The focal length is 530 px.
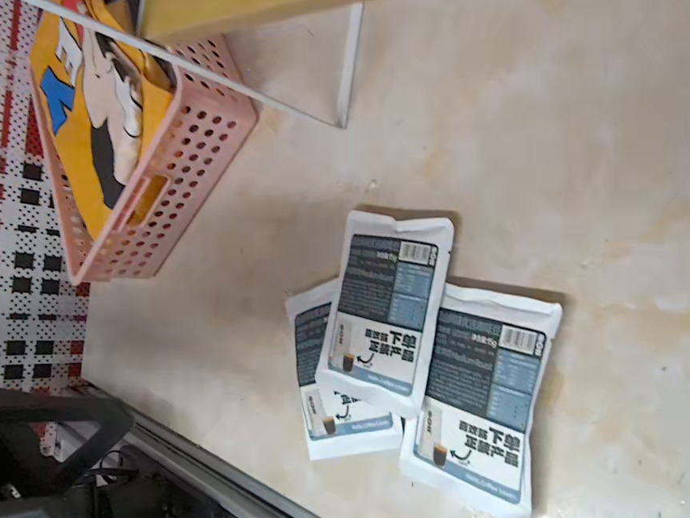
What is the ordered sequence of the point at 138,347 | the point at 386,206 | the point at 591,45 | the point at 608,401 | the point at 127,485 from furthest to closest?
the point at 138,347
the point at 127,485
the point at 386,206
the point at 591,45
the point at 608,401

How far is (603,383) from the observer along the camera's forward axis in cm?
27.5

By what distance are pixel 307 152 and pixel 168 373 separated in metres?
0.28

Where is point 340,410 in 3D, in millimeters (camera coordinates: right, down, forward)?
(-2, 107, 396)

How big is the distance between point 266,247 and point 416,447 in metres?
0.23

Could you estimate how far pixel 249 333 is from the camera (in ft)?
1.64

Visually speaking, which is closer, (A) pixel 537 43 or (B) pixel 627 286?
(B) pixel 627 286

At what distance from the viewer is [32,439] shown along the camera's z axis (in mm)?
274

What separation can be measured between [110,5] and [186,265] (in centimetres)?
24.8

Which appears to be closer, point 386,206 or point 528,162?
point 528,162

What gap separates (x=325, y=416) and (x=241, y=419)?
0.12 meters

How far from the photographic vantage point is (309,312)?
16.82 inches

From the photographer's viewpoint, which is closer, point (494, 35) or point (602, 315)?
point (602, 315)

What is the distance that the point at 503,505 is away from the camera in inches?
11.73

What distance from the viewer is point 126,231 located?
0.55m

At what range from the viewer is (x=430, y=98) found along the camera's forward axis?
1.255ft

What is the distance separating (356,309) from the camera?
384mm

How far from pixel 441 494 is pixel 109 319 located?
0.52 metres

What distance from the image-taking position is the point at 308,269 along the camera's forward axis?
45.3cm

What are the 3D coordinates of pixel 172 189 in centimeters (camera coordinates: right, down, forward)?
(-16.4, -6.1, 54.1)

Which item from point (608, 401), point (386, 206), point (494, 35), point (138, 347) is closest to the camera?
point (608, 401)

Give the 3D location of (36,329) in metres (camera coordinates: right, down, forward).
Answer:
(-0.421, 0.094, 0.771)

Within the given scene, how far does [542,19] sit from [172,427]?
19.59 inches
